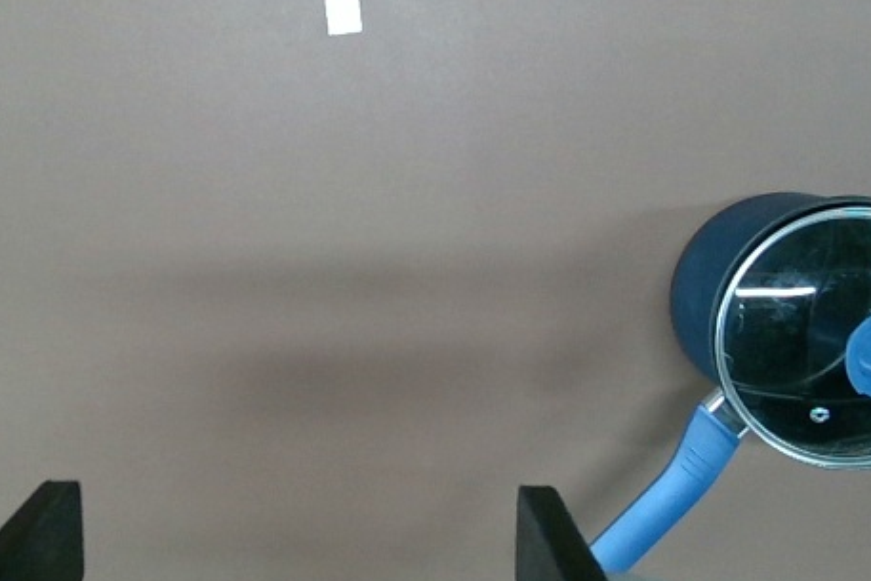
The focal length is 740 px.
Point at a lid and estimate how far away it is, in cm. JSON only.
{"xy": [831, 320], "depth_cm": 46.0}
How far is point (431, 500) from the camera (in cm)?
58.1
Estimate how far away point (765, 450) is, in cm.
56.8
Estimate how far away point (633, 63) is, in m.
0.53
